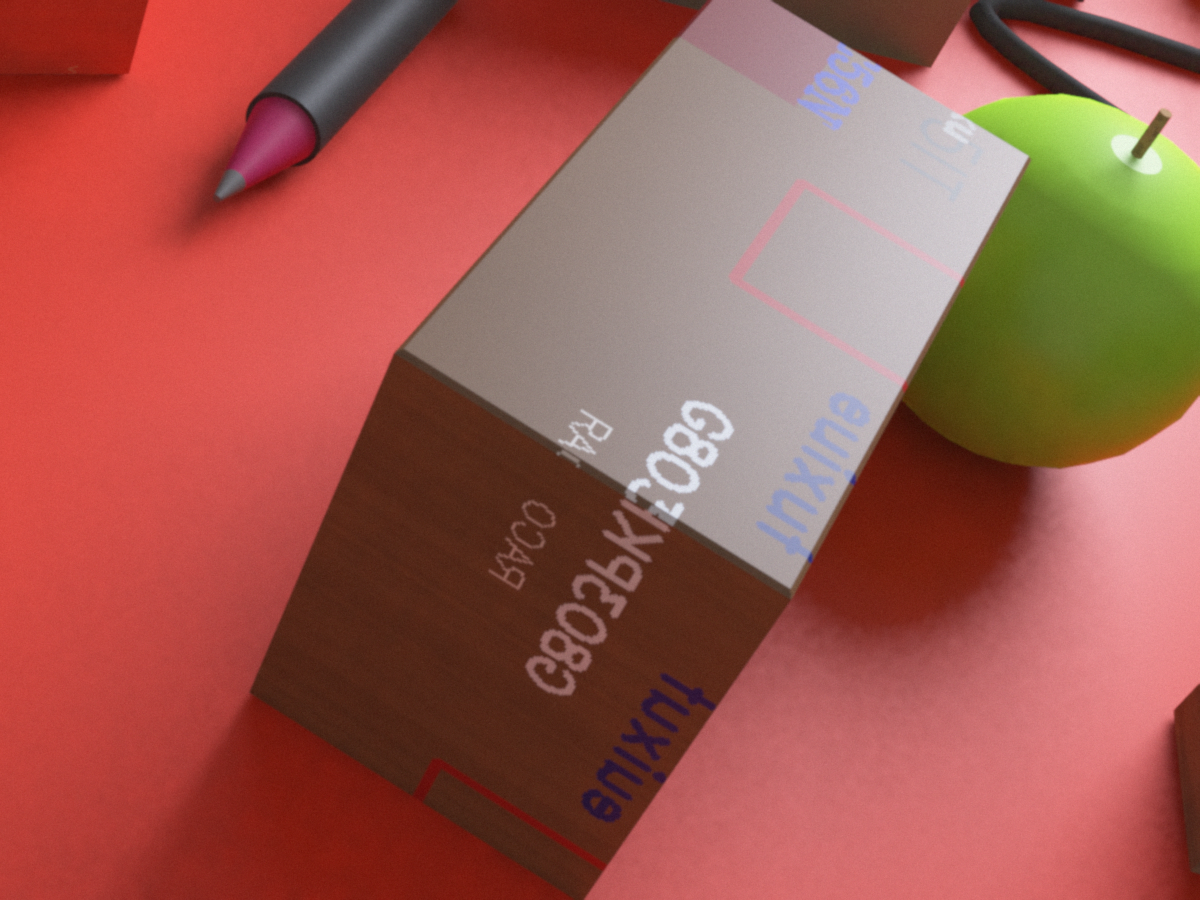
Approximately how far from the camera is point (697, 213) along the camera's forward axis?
31.7 cm

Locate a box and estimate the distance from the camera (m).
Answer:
(632, 435), 0.281 m

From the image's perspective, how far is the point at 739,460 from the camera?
28.5 centimetres

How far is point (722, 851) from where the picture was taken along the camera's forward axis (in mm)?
341

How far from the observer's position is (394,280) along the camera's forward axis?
401 mm

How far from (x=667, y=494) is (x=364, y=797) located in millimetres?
80

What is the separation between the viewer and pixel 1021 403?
15.46 inches

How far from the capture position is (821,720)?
36.7 centimetres

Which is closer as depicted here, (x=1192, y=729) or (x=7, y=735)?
(x=7, y=735)

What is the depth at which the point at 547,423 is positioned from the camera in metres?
0.276

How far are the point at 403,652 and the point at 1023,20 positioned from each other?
1.009 ft

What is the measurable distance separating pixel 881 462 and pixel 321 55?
0.132 metres

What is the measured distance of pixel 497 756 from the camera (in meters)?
0.313

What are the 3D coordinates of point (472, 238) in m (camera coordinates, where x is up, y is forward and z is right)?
(0.041, 0.417, -0.025)

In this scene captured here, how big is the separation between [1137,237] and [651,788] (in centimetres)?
14.7

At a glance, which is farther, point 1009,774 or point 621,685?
point 1009,774

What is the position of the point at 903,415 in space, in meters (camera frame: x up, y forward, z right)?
(0.007, 0.429, 0.060)
